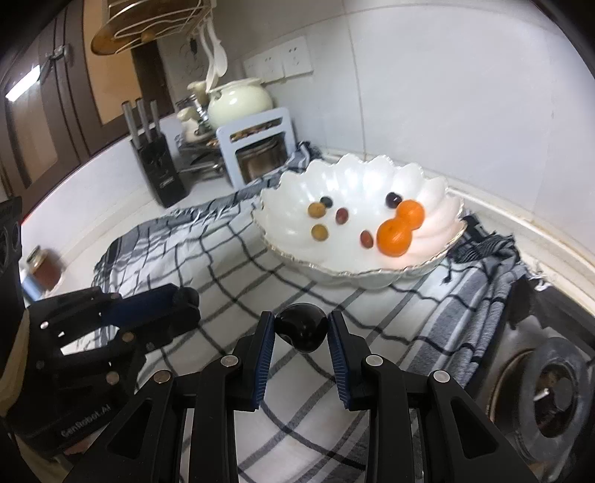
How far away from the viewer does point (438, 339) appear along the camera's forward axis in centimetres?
17.8

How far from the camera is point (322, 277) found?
0.218m

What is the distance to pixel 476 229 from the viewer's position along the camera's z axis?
0.258 m

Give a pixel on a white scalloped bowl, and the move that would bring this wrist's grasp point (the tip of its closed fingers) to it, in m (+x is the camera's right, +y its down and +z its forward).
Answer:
(282, 185), offset (-0.030, -0.148, 0.227)

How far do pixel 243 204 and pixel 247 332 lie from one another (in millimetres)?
283

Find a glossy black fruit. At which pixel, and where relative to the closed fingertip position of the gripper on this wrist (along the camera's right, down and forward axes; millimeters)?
[301,329], offset (-1, 1, -17)

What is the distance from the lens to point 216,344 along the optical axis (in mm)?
230

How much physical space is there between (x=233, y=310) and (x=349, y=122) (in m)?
0.396

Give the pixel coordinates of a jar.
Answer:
(42, 267)

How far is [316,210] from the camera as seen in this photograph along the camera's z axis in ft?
1.149

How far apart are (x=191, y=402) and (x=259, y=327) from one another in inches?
1.93

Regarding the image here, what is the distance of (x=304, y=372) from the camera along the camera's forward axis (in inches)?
7.60

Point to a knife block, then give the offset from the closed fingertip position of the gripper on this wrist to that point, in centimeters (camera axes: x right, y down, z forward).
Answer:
(157, 163), offset (-37.9, -27.8, 35.2)

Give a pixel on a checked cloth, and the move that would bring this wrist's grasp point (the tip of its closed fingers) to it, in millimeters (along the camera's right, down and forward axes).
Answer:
(230, 259), offset (-107, -30, 204)

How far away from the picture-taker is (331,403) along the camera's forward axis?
0.542 ft

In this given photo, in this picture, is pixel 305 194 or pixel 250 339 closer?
pixel 250 339

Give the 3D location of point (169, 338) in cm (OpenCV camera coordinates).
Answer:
(-7.2, 4.6, 10.6)

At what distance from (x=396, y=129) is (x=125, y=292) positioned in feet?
1.848

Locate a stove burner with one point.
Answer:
(554, 386)

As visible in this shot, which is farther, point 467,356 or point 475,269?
point 475,269

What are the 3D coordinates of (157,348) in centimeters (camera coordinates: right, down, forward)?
(-7.8, 5.1, 9.9)

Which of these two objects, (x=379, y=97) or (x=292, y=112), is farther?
(x=292, y=112)

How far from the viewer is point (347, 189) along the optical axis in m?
0.382
